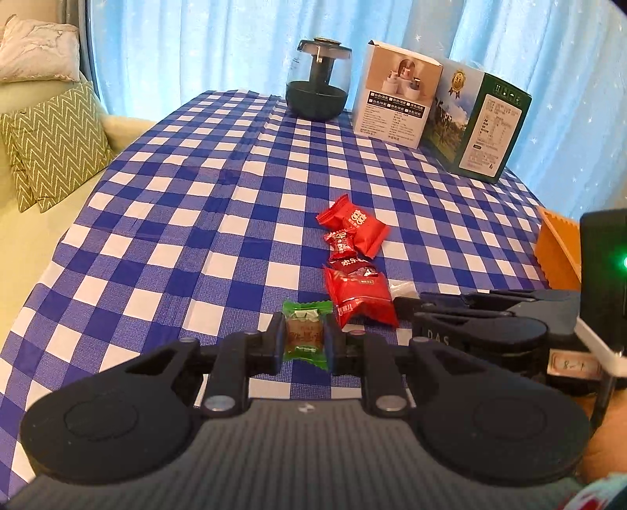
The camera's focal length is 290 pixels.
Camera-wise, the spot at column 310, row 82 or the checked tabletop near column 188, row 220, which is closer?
The checked tabletop near column 188, row 220.
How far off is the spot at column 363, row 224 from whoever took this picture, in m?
0.289m.
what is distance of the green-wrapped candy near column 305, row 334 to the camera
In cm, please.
13.9cm.
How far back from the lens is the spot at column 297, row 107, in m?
0.530m.
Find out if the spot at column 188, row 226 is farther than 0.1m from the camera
Yes.
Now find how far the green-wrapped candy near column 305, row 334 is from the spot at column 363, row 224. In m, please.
0.174m.
